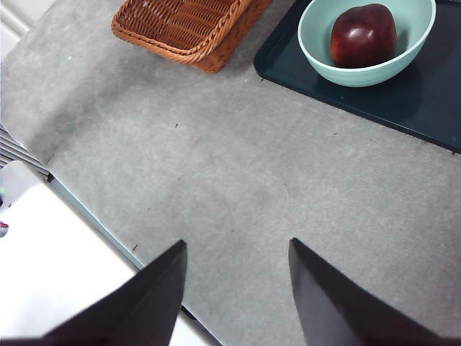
(1) Are the fingertips left or right of the plum from this viewpoint? Return JSON.
Solution: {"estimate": "left"}
(2) Say right or left: where is the tray located at (403, 101) relative to the gripper jaws in the photo? Return JSON.
Solution: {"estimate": "right"}
(3) what move in the camera's directions, left/right, up/down and forward/back, gets the tray located at (403, 101) to where the basket located at (191, 29) is? [centimetres] Positive means left and up and forward. Return JSON.
Solution: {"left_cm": 22.6, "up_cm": 13.6, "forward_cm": 15.4}
